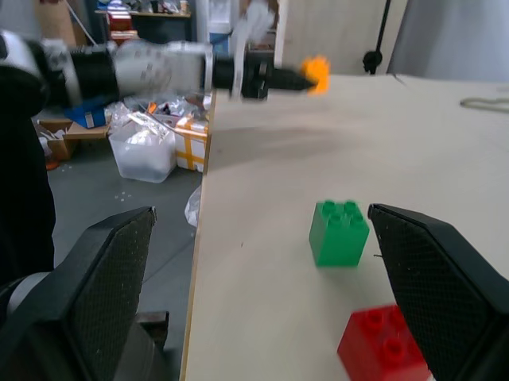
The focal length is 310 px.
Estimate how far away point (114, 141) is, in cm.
138.4
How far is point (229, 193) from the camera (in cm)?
31.9
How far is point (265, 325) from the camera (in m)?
0.198
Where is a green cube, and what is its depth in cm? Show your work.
Pixel: (339, 229)
Edges: (338, 203), (338, 265)
Span in pixels = 265 - 203 = 62 px
Actual span: about 4.7 cm
Distance = focal length * actual span / span in pixels = 310 * 4.7 / 62 = 23.5 cm
